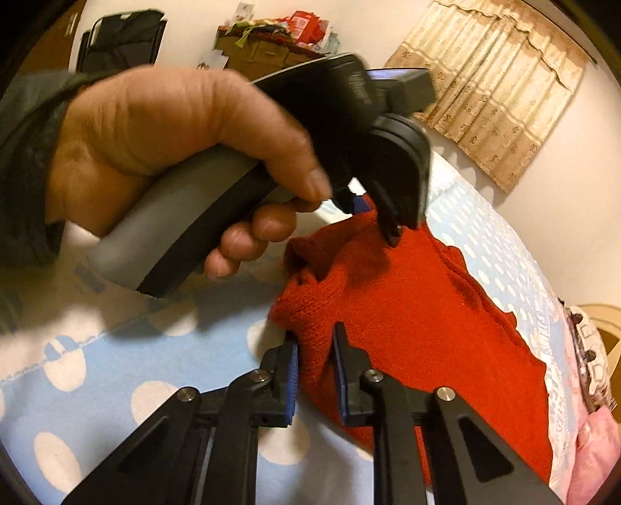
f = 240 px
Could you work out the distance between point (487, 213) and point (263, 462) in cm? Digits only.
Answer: 92.9
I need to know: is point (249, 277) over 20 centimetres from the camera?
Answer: No.
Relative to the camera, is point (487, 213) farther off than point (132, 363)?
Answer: Yes.
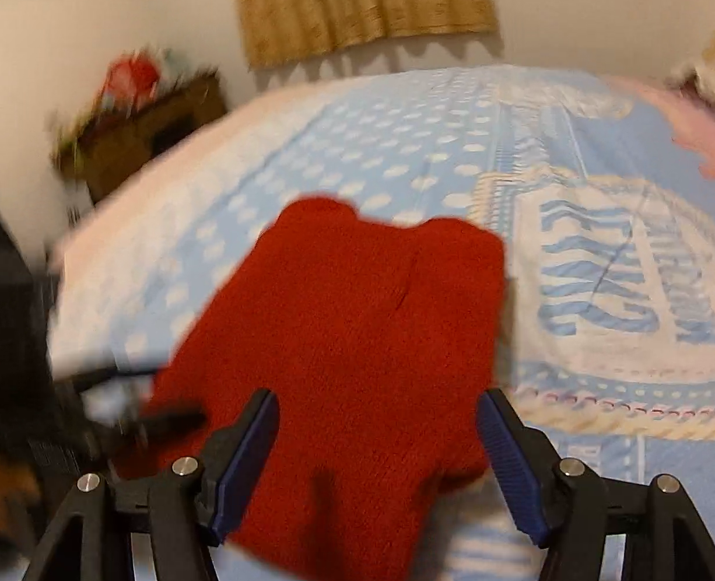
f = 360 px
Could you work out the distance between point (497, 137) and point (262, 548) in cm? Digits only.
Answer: 52.1
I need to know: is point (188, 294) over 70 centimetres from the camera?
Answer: No.
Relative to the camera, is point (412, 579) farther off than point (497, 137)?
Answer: No.
